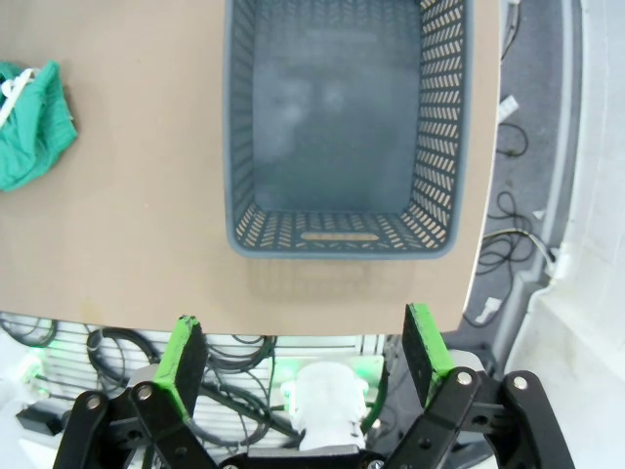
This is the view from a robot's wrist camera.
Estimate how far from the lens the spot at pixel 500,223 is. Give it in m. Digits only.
1.476

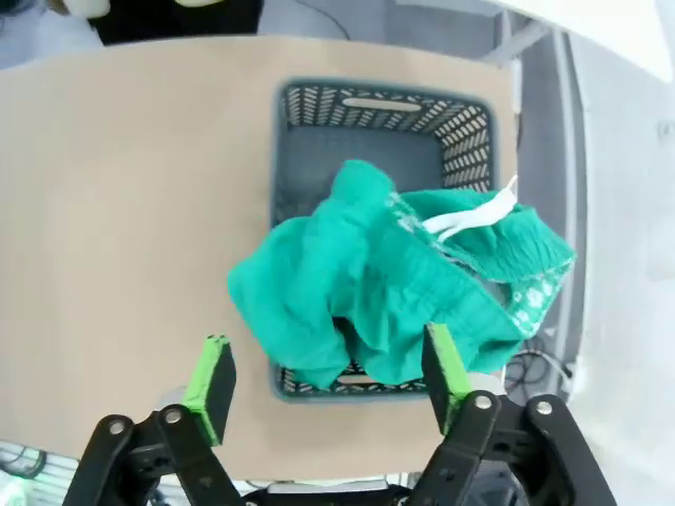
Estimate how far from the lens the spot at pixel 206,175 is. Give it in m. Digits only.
0.442

